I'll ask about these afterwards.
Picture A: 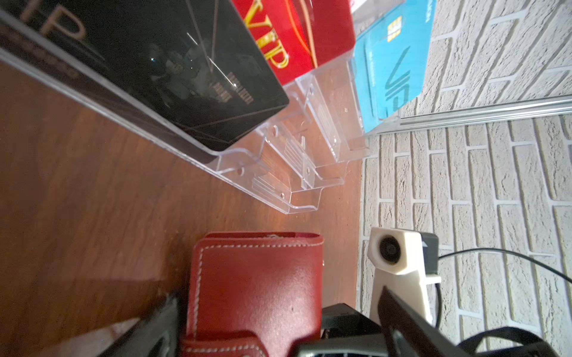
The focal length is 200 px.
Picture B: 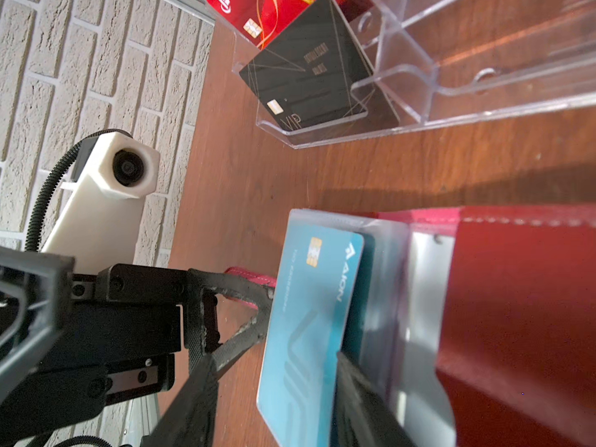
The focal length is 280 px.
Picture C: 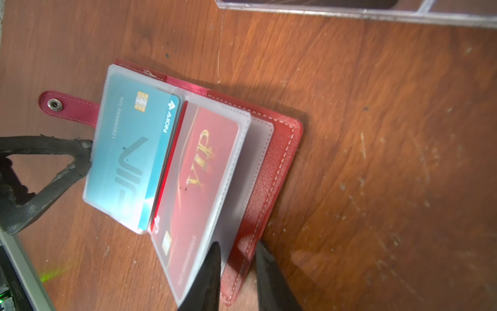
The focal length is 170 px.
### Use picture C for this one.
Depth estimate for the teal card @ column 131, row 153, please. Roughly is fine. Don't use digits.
Twelve centimetres.

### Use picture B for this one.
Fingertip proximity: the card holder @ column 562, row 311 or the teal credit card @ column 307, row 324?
The teal credit card.

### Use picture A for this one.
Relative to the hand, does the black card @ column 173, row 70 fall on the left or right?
Left.

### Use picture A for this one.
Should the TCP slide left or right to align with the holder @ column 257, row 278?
Left.

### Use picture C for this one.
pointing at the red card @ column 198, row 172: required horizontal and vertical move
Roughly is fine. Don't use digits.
Left: two centimetres / up: four centimetres.

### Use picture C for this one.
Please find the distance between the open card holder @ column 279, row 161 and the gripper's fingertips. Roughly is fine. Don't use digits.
Five centimetres.

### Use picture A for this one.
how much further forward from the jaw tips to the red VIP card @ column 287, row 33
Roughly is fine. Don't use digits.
Four centimetres.

